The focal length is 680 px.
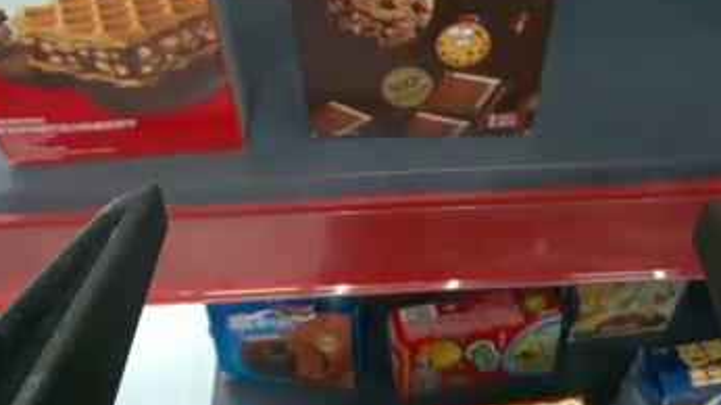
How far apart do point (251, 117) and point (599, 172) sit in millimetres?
149

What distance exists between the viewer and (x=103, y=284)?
101 millimetres

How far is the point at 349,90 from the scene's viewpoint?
269 mm

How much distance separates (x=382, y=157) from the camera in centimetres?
27.8

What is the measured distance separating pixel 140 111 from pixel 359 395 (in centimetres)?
45.6

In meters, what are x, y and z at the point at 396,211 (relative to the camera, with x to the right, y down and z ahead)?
(0.015, 0.004, 0.267)

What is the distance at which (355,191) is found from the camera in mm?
275

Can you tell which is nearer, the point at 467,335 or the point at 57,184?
the point at 57,184

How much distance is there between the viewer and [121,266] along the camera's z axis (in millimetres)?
109

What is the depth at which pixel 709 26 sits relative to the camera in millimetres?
328

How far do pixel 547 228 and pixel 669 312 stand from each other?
457 mm

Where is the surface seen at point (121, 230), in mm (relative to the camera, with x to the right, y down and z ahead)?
(-39, 5, 112)

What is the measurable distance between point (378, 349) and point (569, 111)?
0.444 meters

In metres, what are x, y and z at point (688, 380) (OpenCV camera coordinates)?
(0.236, 0.128, 0.472)

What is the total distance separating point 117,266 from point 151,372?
1.330m

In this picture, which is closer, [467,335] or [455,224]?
[455,224]

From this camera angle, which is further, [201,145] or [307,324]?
[307,324]

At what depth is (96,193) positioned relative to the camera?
28.3 cm

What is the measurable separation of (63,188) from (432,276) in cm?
15.8

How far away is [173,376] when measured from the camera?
133.0 centimetres

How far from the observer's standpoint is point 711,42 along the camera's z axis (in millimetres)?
319
